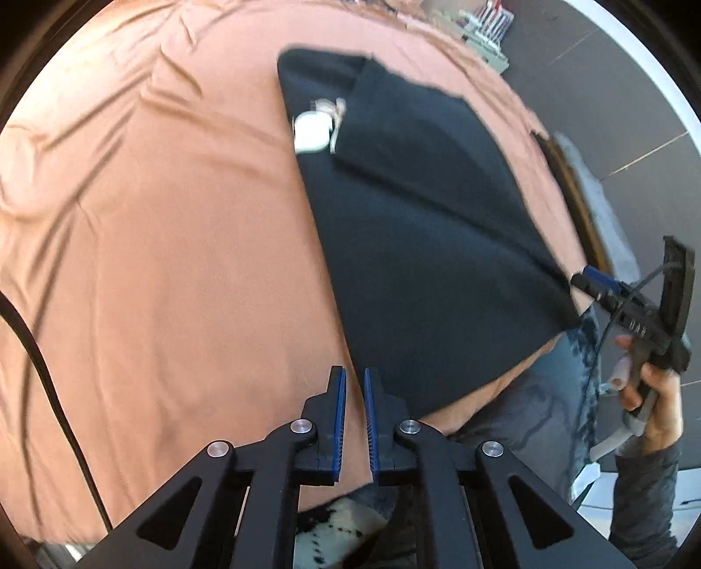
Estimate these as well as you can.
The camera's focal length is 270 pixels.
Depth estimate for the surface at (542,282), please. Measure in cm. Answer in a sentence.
The distance from the camera to the surface at (542,282) is 22.3 cm.
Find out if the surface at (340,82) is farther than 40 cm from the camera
no
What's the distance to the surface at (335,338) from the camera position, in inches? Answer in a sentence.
The surface at (335,338) is at a depth of 6.2 in.
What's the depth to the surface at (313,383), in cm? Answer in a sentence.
The distance from the camera to the surface at (313,383) is 14.6 cm.
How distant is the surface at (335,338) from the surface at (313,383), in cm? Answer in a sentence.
The vector from the surface at (313,383) to the surface at (335,338) has a length of 2.9 cm.
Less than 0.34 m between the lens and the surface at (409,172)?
yes
